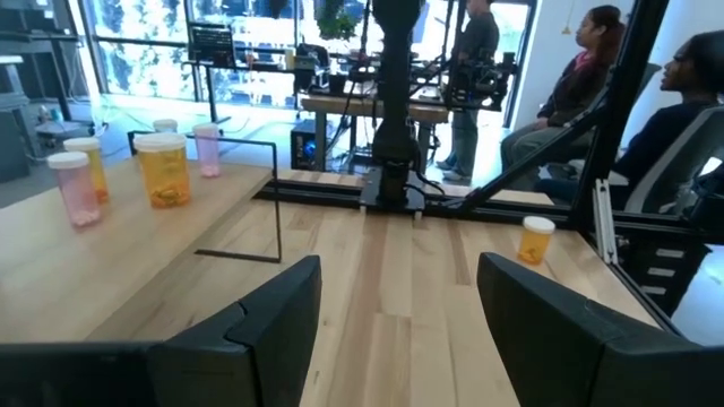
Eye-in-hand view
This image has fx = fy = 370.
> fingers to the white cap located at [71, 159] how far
about 323 mm
